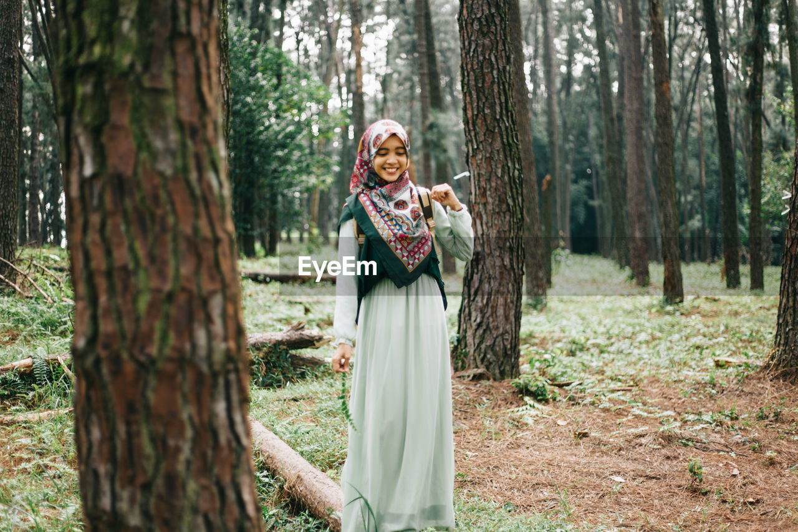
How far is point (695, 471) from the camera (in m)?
3.57
